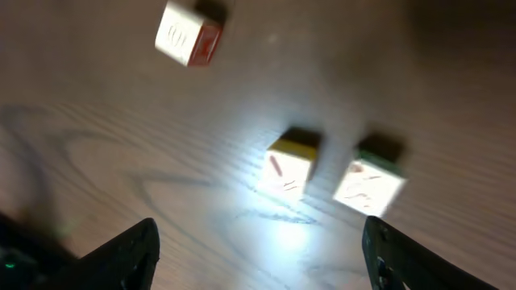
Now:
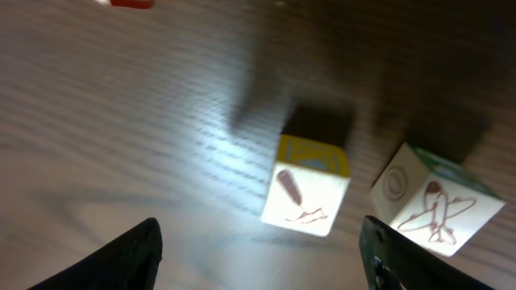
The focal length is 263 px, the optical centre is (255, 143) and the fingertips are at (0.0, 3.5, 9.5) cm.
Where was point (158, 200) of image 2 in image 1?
[199, 181]
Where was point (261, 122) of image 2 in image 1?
[267, 132]
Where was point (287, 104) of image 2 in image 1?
[283, 122]
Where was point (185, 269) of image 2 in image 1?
[215, 239]
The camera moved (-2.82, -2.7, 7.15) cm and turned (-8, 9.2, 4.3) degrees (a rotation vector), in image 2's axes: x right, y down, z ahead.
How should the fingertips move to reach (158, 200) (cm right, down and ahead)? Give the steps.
Match in image 1: (199, 181)
Lens distortion: small
Corrected for the turn = (199, 181) rotated by (8, -9.2, -4.3) degrees = (156, 151)
Shift in y = 151 - 200 = -49 px
Pixels from centre = 151 - 143 = 8 px
Depth = (focal length · move down - pixels from centre · move ahead) / shift = (263 · (-2.7) - 8 · 7.15) / (-49) = (-710.1 - 57.2) / (-49) = -767.3 / (-49) = 15.7 cm
Right of the camera = (x - centre x) · depth / focal length = (158 - 255) · 15.7 / 263 = -5.8 cm
Down from the camera = (y - centre y) · depth / focal length = (200 - 143) · 15.7 / 263 = 3.4 cm
Offset = (right, down, depth) - fingertips = (-5.8, 3.4, 15.7) - (0.0, 3.5, 9.5) = (-5.8, -0.1, 6.2) cm
Between the fingers? no
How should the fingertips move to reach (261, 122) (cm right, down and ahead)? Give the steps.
Match in image 1: (267, 132)
Lens distortion: small
Corrected for the turn = (267, 132) rotated by (8, -9.2, -4.3) degrees = (222, 95)
Shift in x = 222 - 261 = -39 px
Pixels from centre = 222 - 255 = -33 px
Depth = (focal length · move right - pixels from centre · move ahead) / shift = (263 · (-2.82) - (-33) · 7.15) / (-39) = (-741.66 - (-235.95)) / (-39) = -505.71 / (-39) = 13.0 cm
Right of the camera = (x - centre x) · depth / focal length = (261 - 255) · 13.0 / 263 = 0.3 cm
Down from the camera = (y - centre y) · depth / focal length = (122 - 143) · 13.0 / 263 = -1.0 cm
Offset = (right, down, depth) - fingertips = (0.3, -1.0, 13.0) - (0.0, 3.5, 9.5) = (0.3, -4.5, 3.5) cm
Between the fingers? no
